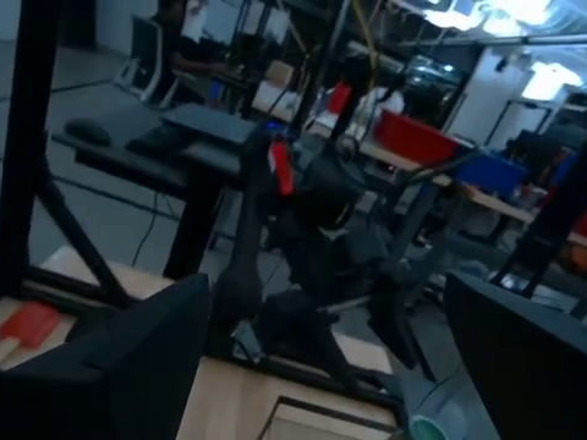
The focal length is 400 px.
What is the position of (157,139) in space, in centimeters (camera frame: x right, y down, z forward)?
(-38.5, -22.6, 112.0)

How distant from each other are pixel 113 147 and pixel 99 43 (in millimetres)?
4093

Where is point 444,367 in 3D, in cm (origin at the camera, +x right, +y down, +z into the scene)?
(89.2, 87.2, 234.6)

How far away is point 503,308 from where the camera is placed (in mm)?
82

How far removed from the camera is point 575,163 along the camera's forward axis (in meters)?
1.472

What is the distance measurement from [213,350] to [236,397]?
9.4 centimetres

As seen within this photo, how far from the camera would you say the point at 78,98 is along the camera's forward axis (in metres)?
3.527

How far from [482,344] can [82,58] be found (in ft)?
16.929

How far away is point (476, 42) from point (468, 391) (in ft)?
14.009

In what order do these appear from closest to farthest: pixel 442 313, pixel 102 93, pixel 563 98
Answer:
pixel 442 313
pixel 102 93
pixel 563 98

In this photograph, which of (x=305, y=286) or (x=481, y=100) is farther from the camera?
(x=481, y=100)

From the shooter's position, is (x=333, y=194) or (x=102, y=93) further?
(x=102, y=93)

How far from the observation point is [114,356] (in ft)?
0.203

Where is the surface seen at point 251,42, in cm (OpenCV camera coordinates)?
(-39.3, -165.5, 369.8)

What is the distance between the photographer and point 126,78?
3.714 metres

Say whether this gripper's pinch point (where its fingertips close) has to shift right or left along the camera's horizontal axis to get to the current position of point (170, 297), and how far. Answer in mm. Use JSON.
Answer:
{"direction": "left", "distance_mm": 37}

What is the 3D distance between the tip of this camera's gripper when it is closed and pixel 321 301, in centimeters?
28.7

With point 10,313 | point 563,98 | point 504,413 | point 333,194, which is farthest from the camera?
point 563,98

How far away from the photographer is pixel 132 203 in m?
2.804

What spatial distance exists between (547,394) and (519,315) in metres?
0.014

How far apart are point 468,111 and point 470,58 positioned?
65.0cm

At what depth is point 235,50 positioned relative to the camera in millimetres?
3722

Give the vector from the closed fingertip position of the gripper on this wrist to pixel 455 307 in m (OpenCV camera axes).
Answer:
(0.031, 0.003, -0.008)

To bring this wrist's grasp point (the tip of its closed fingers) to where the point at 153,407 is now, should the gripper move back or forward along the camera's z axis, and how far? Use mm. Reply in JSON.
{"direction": "back", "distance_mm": 36}

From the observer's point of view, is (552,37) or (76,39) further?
(76,39)

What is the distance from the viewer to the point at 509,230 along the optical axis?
2.986 m

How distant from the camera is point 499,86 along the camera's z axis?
4975 mm
